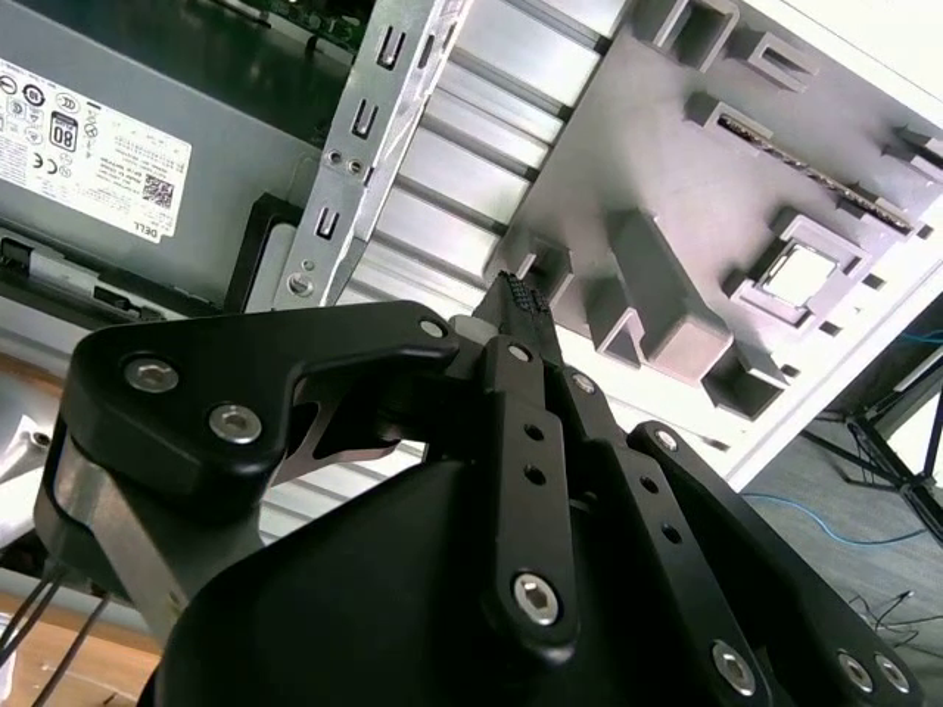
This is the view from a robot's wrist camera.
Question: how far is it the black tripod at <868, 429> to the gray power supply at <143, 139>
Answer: ~59.3 inches

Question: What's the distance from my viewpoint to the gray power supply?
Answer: ~7.9 inches

